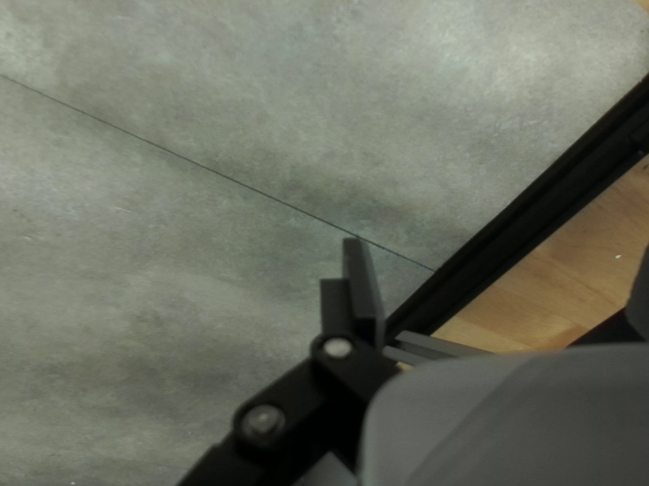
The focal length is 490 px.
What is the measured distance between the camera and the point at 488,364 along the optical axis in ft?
0.26

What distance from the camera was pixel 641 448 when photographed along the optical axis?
0.07 m

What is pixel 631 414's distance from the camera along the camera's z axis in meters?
0.07

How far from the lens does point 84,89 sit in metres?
0.20

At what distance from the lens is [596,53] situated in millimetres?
215

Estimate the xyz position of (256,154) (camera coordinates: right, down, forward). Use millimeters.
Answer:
(-33, -42, 233)

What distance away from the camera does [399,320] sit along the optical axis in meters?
0.32

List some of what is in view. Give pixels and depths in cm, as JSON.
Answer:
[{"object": "black rail", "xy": [547, 184], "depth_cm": 25.8}]

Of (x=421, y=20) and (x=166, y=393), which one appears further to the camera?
(x=166, y=393)

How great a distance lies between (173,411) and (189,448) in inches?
2.40

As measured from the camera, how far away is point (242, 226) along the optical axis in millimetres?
263

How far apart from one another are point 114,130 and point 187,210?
0.174 ft

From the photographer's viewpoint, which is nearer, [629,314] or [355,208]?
[629,314]

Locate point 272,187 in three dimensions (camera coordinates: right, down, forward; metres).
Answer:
(-0.026, -0.028, 0.247)

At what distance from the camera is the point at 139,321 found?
0.30 m

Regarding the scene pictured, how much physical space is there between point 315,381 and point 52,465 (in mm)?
422

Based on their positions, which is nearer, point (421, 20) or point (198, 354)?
point (421, 20)

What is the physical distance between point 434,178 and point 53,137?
18.2 centimetres
